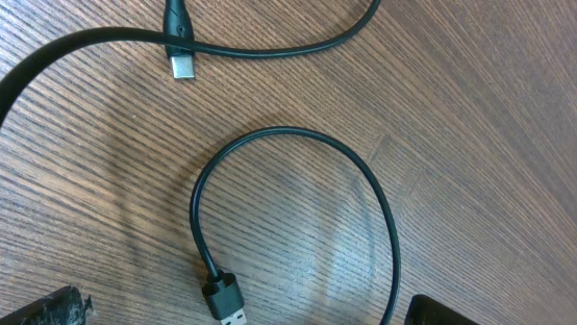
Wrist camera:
the plug seen at (222, 293) approach depth from the fingertips (centimetres):
4
